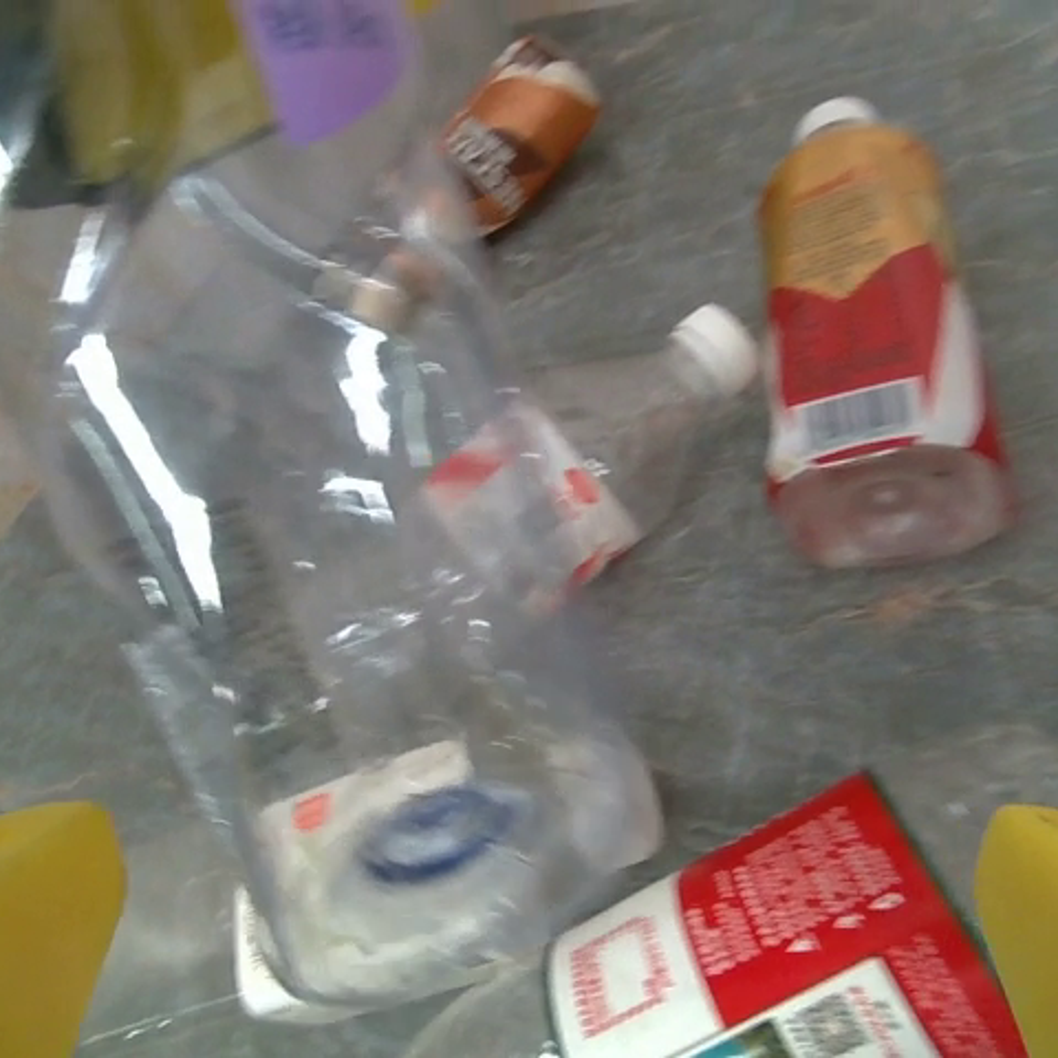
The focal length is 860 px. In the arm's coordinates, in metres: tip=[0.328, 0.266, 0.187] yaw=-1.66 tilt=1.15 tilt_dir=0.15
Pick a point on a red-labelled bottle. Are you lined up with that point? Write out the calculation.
Red-labelled bottle: pixel (770, 948)
Going straight down, the gripper lands at: (801, 985)
Error right in the picture: about -0.006 m
Error up in the picture: about 0.008 m
Picture right, in the arm's axes = (cos(yaw), sin(yaw)) = (cos(-1.66), sin(-1.66)) = (-0.089, -0.996)
Picture up, in the arm's axes = (-sin(yaw), cos(yaw)) = (0.996, -0.089)
Move = error right * picture right + error up * picture up = -0.006 * (-0.089, -0.996) + 0.008 * (0.996, -0.089) = (0.009, 0.005) m
Target = tip + move = (0.328, 0.266) + (0.009, 0.005) = (0.337, 0.271) m
Length of the move = sqrt(0.009^2 + 0.005^2) = 0.010 m
Lined up (within 0.02 m)? 0.010 < 0.02, so yes
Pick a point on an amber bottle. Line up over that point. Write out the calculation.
Amber bottle: pixel (869, 331)
Going straight down, the gripper lands at: (801, 985)
Error right in the picture: about 0.049 m
Error up in the picture: about 0.160 m
Picture right, in the arm's axes = (cos(yaw), sin(yaw)) = (cos(-1.66), sin(-1.66)) = (-0.089, -0.996)
Picture up, in the arm's axes = (-sin(yaw), cos(yaw)) = (0.996, -0.089)
Move = error right * picture right + error up * picture up = 0.049 * (-0.089, -0.996) + 0.160 * (0.996, -0.089) = (0.155, -0.063) m
Target = tip + move = (0.328, 0.266) + (0.155, -0.063) = (0.483, 0.203) m
Length of the move = sqrt(0.155^2 + (-0.063)^2) = 0.167 m
Lined up before moving (within 0.02 m)? 0.167 >= 0.02, so no
